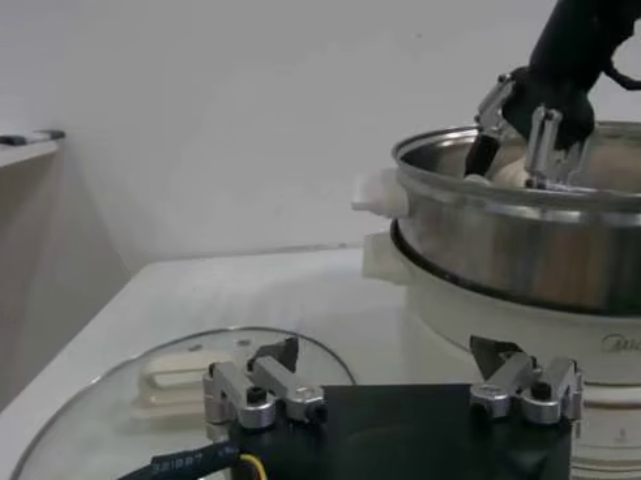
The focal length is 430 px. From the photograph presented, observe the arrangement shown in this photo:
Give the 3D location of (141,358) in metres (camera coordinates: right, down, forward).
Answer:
(-0.201, 0.134, 0.504)

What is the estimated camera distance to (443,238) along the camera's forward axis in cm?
29.2

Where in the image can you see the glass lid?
[124,390]

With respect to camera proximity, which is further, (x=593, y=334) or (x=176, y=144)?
(x=176, y=144)

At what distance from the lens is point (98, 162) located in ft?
2.337

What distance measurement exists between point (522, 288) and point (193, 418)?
30.8 cm

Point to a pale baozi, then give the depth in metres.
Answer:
[633,163], 0.409 metres

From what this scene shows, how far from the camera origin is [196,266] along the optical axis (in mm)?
728

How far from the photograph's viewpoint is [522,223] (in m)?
0.242

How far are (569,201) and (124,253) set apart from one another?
2.365 ft

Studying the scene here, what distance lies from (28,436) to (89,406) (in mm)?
50

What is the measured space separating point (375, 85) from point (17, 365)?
0.833 m

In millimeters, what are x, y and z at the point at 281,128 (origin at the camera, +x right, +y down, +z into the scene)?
(-59, -173, 681)

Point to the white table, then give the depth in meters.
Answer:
(191,294), 0.641 meters

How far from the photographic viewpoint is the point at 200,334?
1.745 feet

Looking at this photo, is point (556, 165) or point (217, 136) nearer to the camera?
point (556, 165)

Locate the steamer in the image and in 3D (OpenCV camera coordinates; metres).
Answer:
(593, 247), at (0.153, 0.004, 0.227)

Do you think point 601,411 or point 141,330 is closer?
point 601,411

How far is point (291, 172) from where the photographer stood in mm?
705

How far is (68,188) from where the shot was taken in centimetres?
73.0

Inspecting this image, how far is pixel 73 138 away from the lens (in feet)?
2.297
